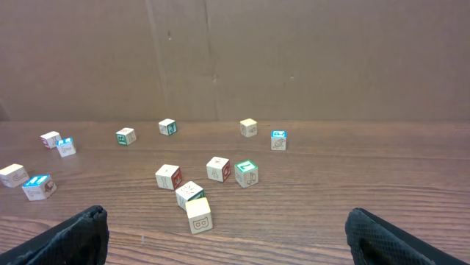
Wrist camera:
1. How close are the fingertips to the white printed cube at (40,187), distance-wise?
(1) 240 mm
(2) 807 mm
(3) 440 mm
(3)
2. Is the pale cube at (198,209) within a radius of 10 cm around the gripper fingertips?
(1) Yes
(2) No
(2)
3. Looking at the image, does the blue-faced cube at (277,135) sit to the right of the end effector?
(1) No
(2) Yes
(2)
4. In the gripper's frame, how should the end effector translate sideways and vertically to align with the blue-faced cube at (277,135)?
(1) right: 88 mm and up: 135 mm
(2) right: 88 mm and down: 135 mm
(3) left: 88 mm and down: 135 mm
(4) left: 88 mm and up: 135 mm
(2)
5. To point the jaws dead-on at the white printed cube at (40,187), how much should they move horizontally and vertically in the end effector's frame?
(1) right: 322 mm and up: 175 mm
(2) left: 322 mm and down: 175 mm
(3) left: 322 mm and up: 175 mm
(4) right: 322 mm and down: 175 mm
(2)
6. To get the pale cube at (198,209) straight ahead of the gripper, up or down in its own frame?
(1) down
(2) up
(1)
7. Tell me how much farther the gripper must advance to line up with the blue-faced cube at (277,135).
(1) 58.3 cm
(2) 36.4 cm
(2)
